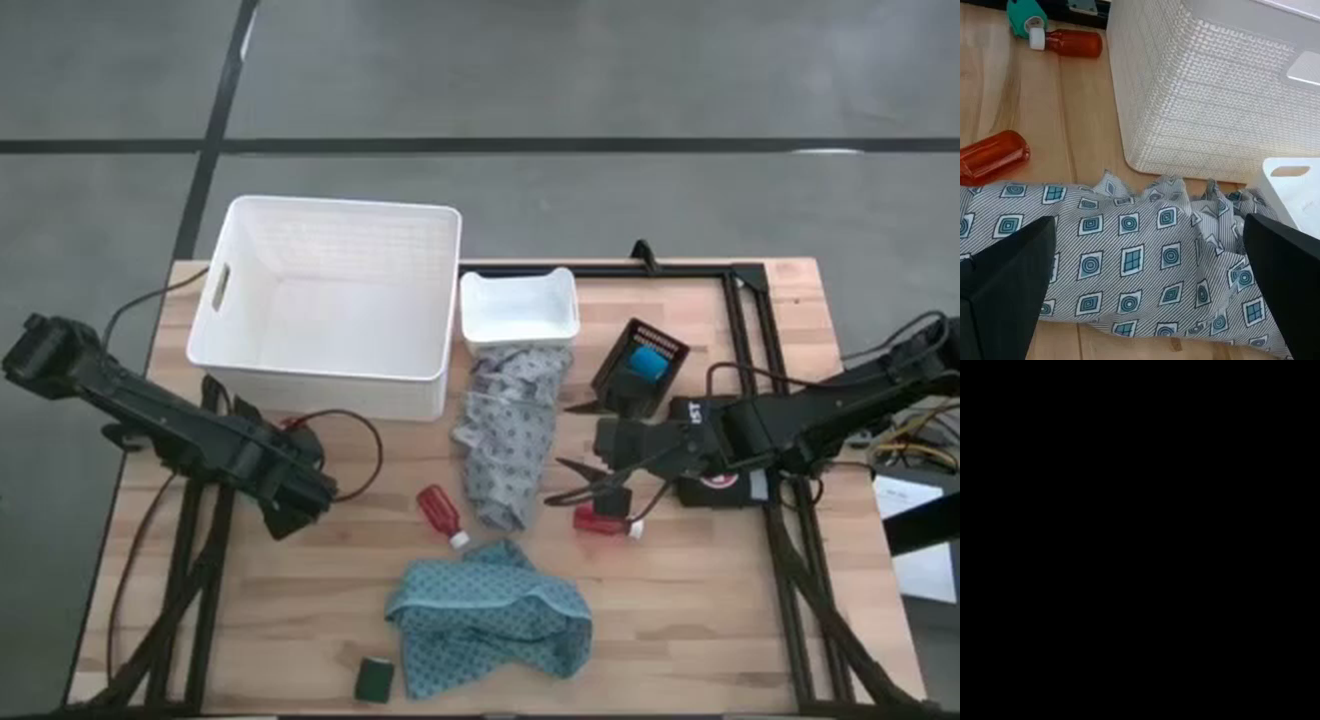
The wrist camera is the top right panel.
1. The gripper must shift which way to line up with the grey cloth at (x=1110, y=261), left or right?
Hmm, left.
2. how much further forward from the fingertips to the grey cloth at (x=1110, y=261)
Estimated 9.5 centimeters.
